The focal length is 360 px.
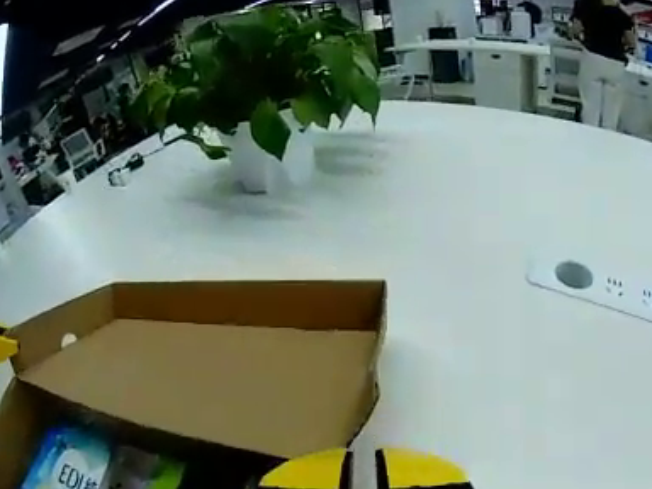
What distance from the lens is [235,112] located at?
447 mm

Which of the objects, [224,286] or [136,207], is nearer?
[224,286]

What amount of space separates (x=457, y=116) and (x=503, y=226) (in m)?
0.46

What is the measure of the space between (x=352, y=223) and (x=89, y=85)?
624.0 centimetres

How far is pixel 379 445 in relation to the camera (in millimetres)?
206

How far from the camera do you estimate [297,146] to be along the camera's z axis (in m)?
0.54

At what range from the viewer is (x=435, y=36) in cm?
425.0

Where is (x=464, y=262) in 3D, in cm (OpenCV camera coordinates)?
(13.6, 1.6, 33.5)

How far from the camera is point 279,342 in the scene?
26.8 centimetres

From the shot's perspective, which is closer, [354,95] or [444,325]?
[444,325]

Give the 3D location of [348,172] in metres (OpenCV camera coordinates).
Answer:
(0.035, -0.116, 0.566)

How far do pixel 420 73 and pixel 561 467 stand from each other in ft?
15.31

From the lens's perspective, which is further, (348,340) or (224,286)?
(224,286)

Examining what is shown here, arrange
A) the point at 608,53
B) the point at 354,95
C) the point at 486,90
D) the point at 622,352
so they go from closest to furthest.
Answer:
the point at 622,352
the point at 354,95
the point at 608,53
the point at 486,90

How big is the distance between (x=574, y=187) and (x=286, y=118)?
405 mm

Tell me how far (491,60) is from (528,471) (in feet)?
9.78

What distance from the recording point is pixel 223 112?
0.45 meters

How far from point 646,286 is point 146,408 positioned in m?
0.44

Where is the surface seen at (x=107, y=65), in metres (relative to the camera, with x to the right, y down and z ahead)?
(-3.632, -3.070, 4.582)

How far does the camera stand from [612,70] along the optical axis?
156.0 centimetres

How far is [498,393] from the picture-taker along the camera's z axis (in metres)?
0.21

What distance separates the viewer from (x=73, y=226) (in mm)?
765

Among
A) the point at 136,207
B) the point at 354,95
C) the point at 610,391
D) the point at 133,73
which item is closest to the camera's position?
the point at 610,391
